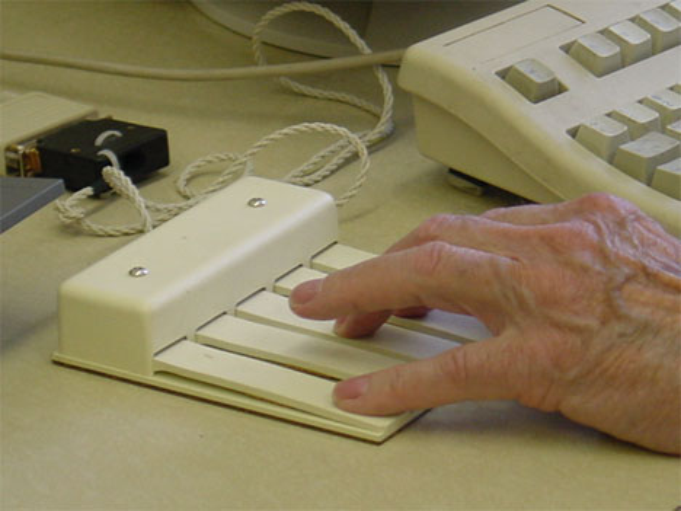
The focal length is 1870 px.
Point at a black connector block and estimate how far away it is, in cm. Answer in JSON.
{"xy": [89, 159], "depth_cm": 72.1}
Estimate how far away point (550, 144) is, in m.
0.68
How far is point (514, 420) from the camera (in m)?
0.58
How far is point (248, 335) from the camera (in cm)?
61.1
